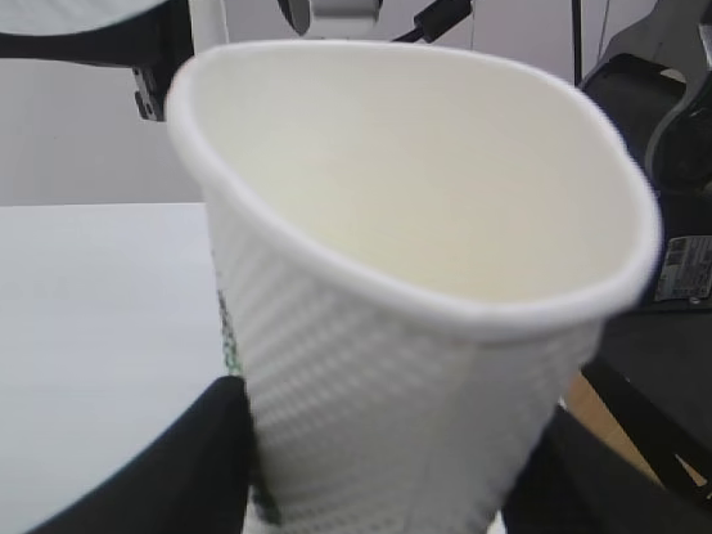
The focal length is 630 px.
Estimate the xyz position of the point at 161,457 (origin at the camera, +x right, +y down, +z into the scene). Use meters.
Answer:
(-0.027, 0.026, 0.089)

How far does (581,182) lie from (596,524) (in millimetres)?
51

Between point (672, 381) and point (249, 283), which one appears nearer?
point (249, 283)

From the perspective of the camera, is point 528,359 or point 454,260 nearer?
point 528,359

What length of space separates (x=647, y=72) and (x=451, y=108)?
0.35 metres

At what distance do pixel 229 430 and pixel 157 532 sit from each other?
0.03 meters

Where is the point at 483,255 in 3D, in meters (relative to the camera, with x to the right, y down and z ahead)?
(0.025, -0.002, 0.124)

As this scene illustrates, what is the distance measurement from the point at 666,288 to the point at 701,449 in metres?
0.11

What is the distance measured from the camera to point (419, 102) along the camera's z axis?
0.12 meters

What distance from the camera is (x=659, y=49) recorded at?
0.38 metres

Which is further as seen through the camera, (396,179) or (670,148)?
(670,148)

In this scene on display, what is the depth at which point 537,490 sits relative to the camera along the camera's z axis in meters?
0.10

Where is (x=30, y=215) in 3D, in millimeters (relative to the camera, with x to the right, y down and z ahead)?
(-337, -53, 662)

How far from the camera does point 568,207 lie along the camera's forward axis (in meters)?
0.10

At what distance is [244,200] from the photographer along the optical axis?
7.2 cm

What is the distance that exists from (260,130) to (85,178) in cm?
88.2

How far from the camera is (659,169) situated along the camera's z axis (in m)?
0.38

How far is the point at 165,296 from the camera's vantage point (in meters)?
0.53

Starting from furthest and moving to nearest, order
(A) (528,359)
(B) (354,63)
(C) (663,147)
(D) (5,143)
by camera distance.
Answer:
1. (D) (5,143)
2. (C) (663,147)
3. (B) (354,63)
4. (A) (528,359)

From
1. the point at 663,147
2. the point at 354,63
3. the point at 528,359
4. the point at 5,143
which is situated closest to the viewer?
the point at 528,359

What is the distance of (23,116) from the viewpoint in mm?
798

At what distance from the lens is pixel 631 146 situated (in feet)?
1.27

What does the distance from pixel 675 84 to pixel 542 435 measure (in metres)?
0.36
